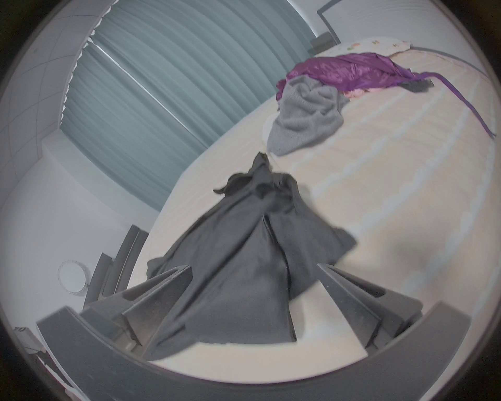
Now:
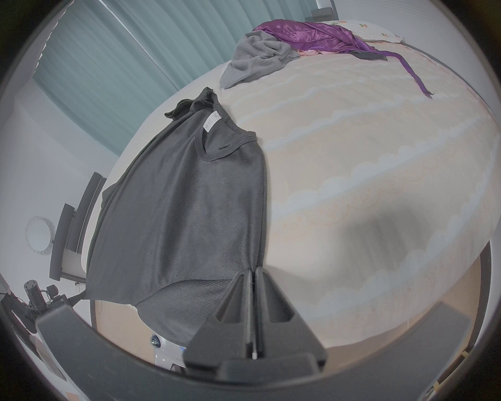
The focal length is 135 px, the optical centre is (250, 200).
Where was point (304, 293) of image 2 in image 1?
out of view
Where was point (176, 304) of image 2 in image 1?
out of view
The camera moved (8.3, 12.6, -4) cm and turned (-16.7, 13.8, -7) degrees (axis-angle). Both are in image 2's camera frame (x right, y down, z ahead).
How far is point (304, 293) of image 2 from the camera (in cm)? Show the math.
In image 1: out of view, so can't triangulate
Estimated depth ≈ 7.5 cm
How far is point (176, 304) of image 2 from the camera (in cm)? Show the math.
In image 1: out of view, so can't triangulate
Estimated depth ≈ 10.0 cm
